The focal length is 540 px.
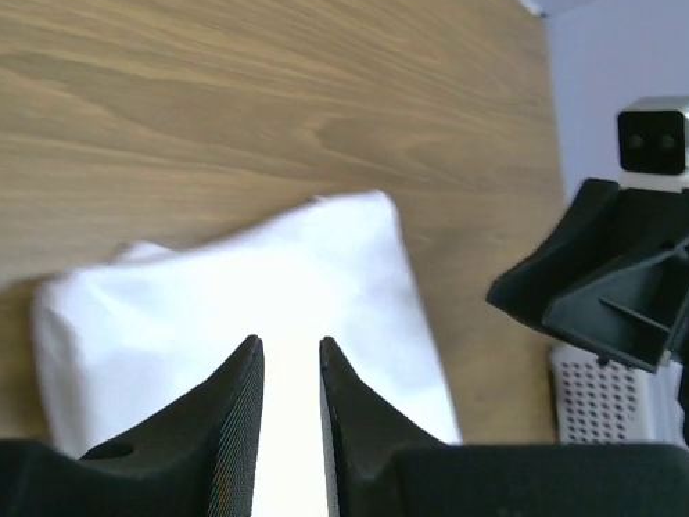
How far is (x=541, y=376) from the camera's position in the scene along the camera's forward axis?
631mm

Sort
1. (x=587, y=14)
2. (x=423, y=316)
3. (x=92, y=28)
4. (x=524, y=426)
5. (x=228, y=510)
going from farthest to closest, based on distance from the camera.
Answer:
(x=587, y=14) → (x=524, y=426) → (x=423, y=316) → (x=92, y=28) → (x=228, y=510)

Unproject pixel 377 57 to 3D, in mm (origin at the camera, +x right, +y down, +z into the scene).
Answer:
(25, -151, 417)

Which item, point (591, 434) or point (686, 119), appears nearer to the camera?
point (686, 119)

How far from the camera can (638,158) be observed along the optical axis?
1.138 ft

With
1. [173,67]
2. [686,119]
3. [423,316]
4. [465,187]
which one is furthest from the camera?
[465,187]

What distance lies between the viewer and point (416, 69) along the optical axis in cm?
46.5

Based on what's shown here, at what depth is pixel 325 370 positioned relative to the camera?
4.54 inches

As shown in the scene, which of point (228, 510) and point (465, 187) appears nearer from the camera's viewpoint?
point (228, 510)

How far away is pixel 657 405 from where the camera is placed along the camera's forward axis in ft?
1.883

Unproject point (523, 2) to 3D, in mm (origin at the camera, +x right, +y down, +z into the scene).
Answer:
(234, -336, 735)

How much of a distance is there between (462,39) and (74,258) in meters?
0.463

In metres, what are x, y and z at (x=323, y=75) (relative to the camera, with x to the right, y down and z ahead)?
(-0.014, -0.119, 0.358)

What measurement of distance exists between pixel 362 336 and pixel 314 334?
0.043 m

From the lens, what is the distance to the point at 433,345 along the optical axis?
40.2 cm

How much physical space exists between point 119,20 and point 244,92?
0.248 ft

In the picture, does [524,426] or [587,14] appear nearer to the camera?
[524,426]

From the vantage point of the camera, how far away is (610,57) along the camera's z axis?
79.1 centimetres

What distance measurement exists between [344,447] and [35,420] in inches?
6.52

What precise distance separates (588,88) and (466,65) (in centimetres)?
34.9

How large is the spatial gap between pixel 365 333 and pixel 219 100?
0.520 ft

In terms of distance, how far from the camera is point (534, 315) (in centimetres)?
30.4

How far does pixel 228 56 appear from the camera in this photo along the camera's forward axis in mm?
292
